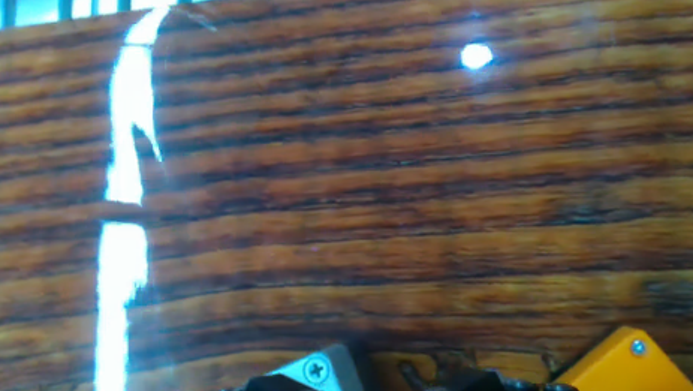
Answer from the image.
Q1. How far away does the grey box located at x=325, y=375 sit from the point where this was shot? [metres] Return JSON.
A1. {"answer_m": 0.296}

Q2. What's the distance to the surface at x=222, y=238 from the camera position? [metres] Return JSON.
A2. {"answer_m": 0.403}

Q3. Does the gap between the lens and the orange box located at x=651, y=387 exceed 0.5 metres? Return JSON.
A3. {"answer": false}

Q4. Find the depth of the surface at x=596, y=20. [metres] Return JSON.
A4. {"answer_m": 0.378}

